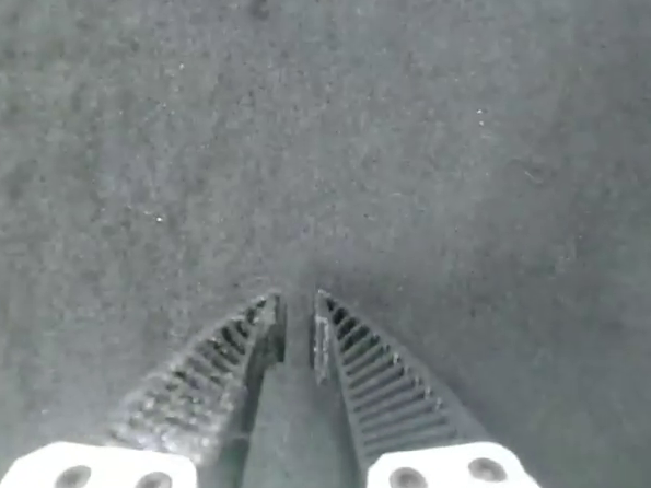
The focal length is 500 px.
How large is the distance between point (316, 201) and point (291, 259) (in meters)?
0.017

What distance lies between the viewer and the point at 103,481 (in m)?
0.071

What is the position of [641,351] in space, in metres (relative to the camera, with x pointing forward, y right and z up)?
(0.133, 0.084, -0.029)

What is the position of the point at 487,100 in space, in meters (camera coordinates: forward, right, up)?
(0.139, 0.045, 0.040)

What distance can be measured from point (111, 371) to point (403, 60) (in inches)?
4.60

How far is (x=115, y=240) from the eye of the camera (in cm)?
13.7

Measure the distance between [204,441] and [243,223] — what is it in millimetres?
67

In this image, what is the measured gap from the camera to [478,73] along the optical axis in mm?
139

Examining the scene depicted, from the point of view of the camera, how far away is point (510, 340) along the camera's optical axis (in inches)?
5.26

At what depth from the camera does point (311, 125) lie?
0.139 meters

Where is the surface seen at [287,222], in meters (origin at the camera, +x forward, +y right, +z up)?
(0.137, -0.011, 0.006)

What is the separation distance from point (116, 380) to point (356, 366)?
0.230 feet

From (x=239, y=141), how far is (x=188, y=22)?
4.1 cm

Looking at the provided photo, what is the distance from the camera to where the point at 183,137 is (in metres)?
0.139

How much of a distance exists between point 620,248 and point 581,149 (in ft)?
0.095

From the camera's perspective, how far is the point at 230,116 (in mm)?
139

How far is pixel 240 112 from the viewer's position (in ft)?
0.456

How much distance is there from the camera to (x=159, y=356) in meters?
0.134
